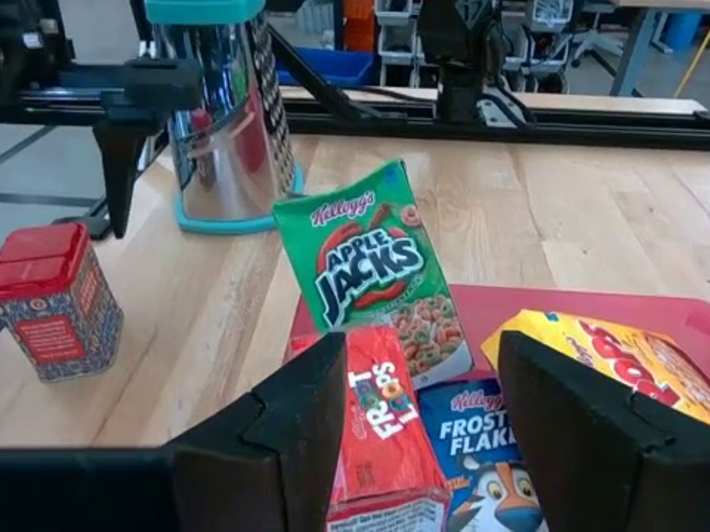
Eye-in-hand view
If a printed copy of the photo were rotated by 180 degrees once, where would the pink-red tray at pixel (695,322) be, right or left?
Options: left | right
Answer: left
If each half of the frame held a separate inventory, which half's inventory, left or right, would contain the yellow cereal box at pixel (630,353)?
Options: right | left
Answer: right
